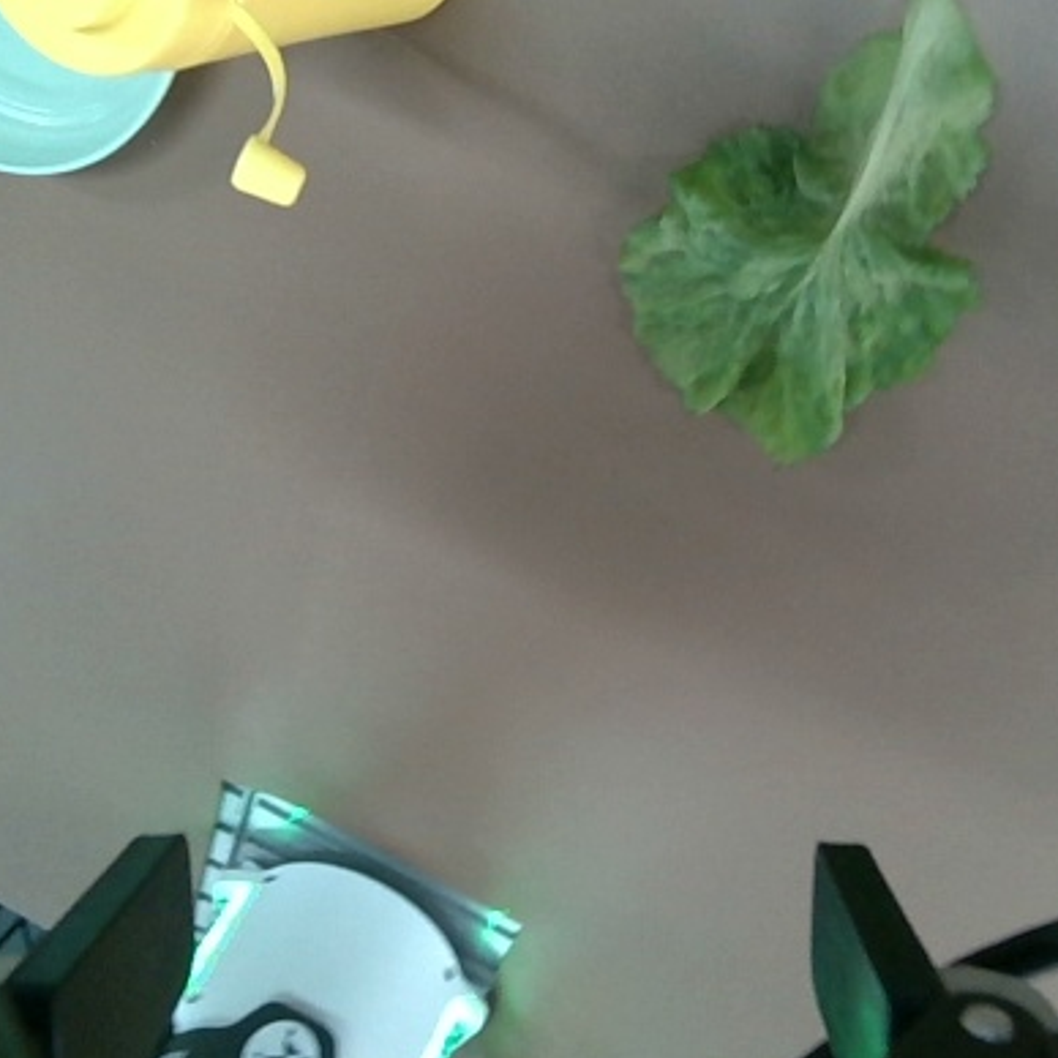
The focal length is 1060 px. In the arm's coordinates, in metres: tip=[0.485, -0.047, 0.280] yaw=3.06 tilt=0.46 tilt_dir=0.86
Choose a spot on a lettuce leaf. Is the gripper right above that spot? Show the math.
Lettuce leaf: at (789, 293)
Going straight down, the gripper lands at: (749, 316)
Error right in the image ≈ 0.014 m
Error up in the image ≈ 0.011 m
Image right, in the arm's axes = (cos(yaw), sin(yaw)) = (cos(3.06), sin(3.06)) = (-0.997, 0.082)
Image up, in the arm's axes = (-sin(yaw), cos(yaw)) = (-0.082, -0.997)
Move = error right * image right + error up * image up = 0.014 * (-0.997, 0.082) + 0.011 * (-0.082, -0.997) = (-0.015, -0.010) m
Target = tip + move = (0.485, -0.047) + (-0.015, -0.010) = (0.470, -0.057) m
Distance to move = sqrt((-0.015)^2 + (-0.010)^2) = 0.018 m
Lined up (within 0.02 m)? 0.018 < 0.02, so yes
